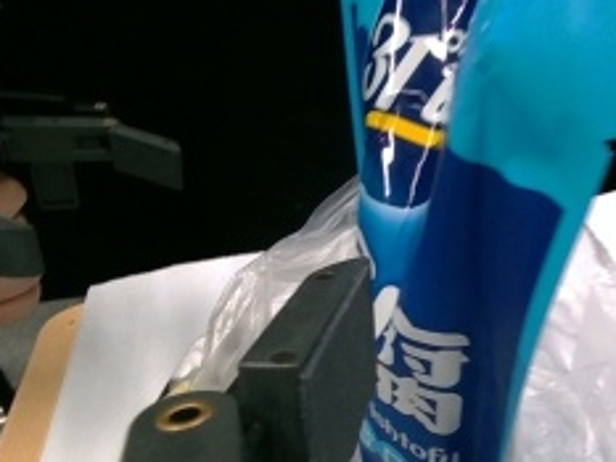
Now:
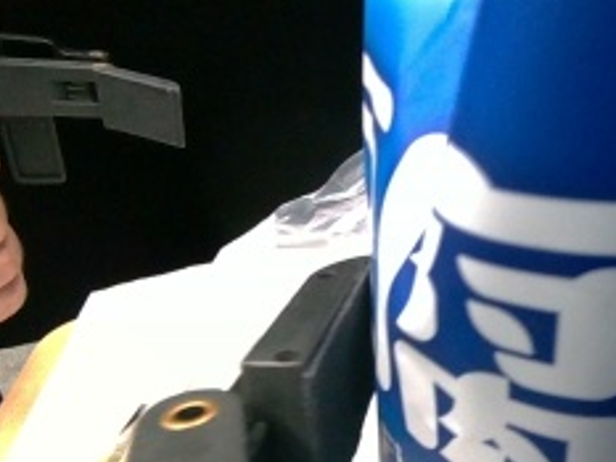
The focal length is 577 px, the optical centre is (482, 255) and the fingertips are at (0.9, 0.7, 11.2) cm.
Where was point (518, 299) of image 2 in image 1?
[419, 356]
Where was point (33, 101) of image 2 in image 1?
[58, 151]
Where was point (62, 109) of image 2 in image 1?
[79, 156]
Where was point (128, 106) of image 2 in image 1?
[136, 157]
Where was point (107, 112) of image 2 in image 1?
[117, 159]
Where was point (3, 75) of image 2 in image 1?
[37, 134]
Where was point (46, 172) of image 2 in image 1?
[63, 200]
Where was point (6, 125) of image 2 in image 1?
[35, 167]
